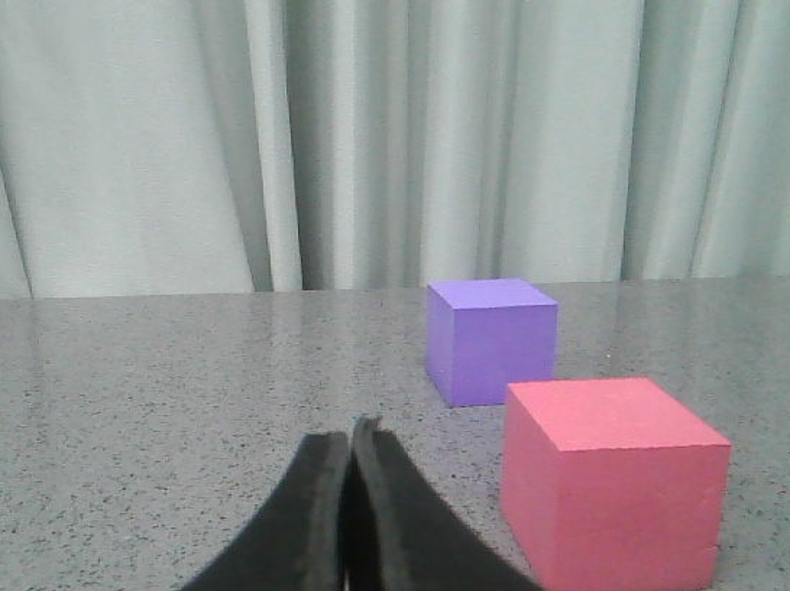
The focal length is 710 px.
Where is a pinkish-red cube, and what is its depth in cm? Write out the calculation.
Location: (614, 473)
Endpoints: (501, 488), (724, 488)
Apparent size = 724 - 501 = 223 px
Physical size ~ 8.2 cm
Distance from the camera = focal length * physical size / apparent size = 710 * 8.2 / 223 = 26.1 cm
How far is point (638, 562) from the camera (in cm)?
24.9
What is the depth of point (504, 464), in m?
0.296
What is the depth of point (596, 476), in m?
0.238
